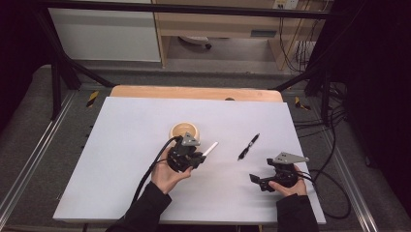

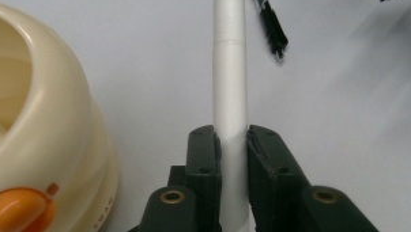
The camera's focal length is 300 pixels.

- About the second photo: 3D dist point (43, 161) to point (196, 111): 13.1 cm.
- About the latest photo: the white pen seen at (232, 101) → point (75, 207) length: 8.0 cm.
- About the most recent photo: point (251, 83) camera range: 23.0 cm.
